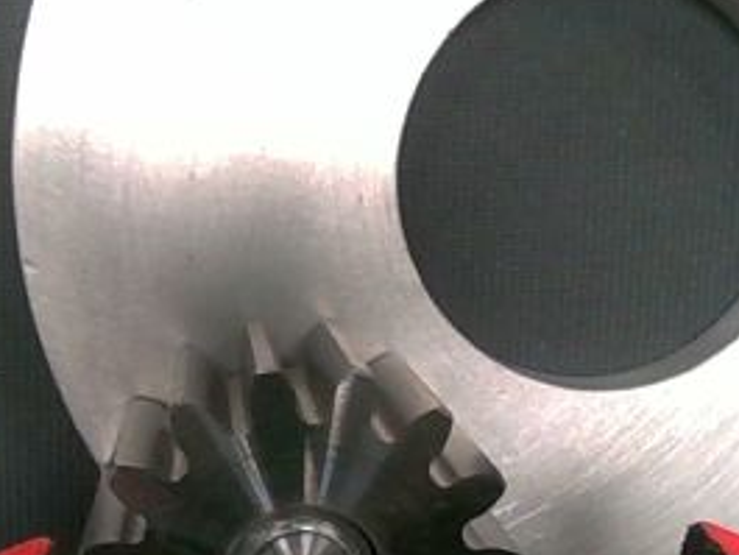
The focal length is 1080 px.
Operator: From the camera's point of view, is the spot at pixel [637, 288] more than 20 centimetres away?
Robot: no
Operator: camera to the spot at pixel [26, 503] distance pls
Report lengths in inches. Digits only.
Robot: 5.0
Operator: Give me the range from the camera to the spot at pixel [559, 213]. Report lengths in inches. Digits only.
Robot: 5.3
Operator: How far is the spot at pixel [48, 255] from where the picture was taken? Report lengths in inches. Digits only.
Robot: 4.8
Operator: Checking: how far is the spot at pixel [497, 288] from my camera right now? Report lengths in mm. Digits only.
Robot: 135
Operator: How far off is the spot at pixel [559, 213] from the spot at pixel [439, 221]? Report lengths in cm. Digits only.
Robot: 1.5
